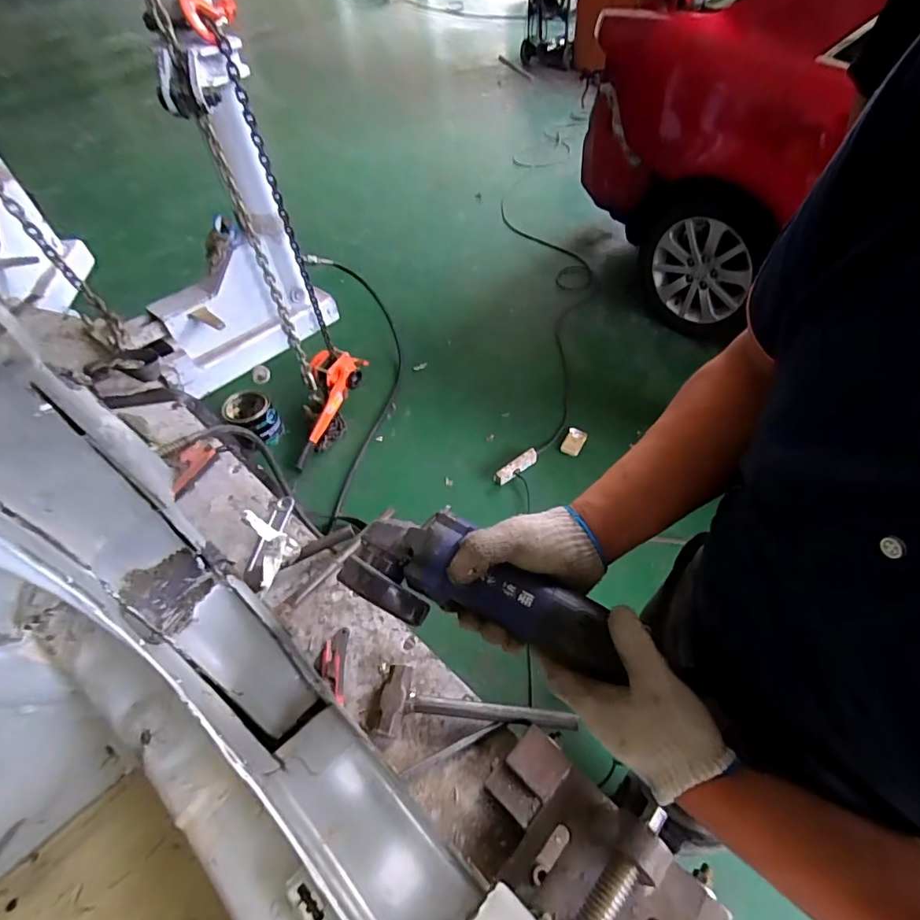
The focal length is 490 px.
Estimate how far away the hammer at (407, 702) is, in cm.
81.3
